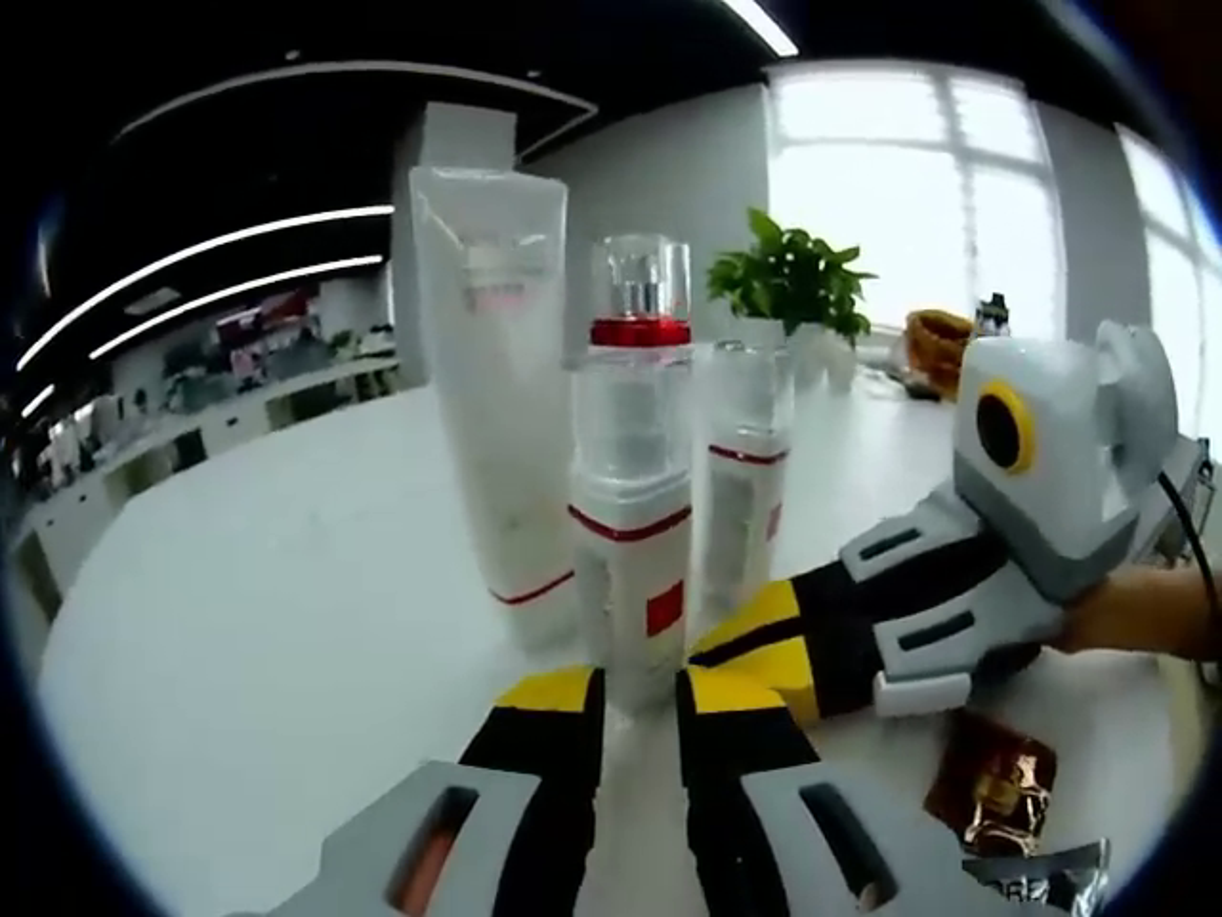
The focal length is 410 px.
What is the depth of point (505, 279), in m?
0.114
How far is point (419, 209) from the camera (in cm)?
9.3
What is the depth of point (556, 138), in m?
2.515
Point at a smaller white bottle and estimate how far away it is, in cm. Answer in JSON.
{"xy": [749, 409], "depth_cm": 14.6}
